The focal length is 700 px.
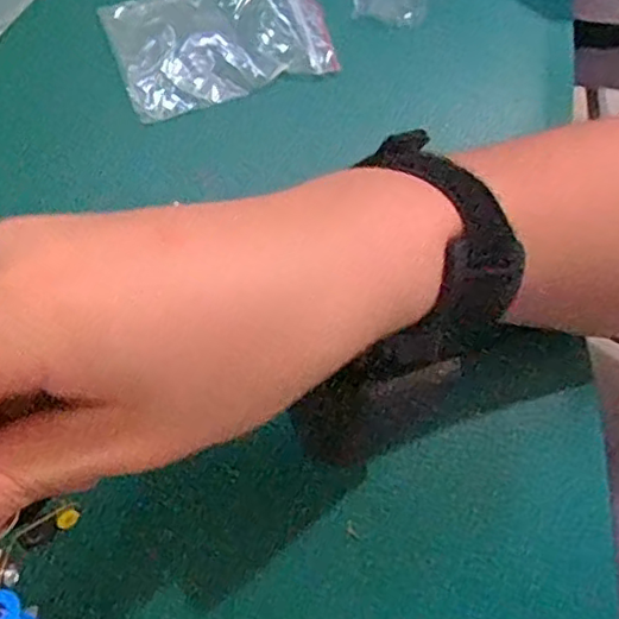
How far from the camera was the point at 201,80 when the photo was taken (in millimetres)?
361

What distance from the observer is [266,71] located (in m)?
0.369

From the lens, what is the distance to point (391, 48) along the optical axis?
38.7 centimetres

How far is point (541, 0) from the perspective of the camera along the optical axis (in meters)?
0.409

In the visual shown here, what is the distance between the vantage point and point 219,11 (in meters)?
0.372

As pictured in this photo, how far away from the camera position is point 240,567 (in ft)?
0.973

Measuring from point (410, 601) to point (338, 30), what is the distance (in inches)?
11.26

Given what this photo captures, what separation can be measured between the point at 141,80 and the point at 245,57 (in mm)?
58

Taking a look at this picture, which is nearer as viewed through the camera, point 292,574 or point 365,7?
point 292,574

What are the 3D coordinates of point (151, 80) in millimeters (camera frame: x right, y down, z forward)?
(-85, -123, 359)

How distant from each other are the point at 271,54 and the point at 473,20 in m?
0.119

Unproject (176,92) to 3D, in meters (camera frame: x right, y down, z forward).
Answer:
(-0.071, -0.115, 0.358)

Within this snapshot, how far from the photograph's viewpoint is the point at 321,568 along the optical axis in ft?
1.011

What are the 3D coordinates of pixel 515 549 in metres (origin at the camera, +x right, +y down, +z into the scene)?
(0.090, 0.106, 0.338)

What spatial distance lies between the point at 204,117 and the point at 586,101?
697 millimetres

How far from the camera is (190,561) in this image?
0.947ft

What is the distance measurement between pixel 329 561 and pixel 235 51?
258 millimetres

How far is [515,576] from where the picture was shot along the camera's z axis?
0.338 meters

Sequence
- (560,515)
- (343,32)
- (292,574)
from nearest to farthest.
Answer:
1. (292,574)
2. (560,515)
3. (343,32)

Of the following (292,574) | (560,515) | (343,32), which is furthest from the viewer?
(343,32)

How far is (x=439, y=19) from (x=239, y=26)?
0.112 metres

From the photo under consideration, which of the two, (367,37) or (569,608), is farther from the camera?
(367,37)

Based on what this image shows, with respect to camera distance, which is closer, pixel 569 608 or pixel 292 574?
pixel 292 574
